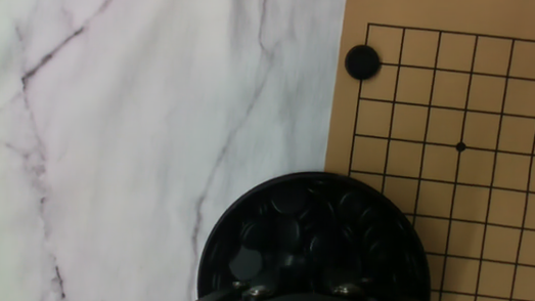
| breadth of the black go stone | 2.2 cm |
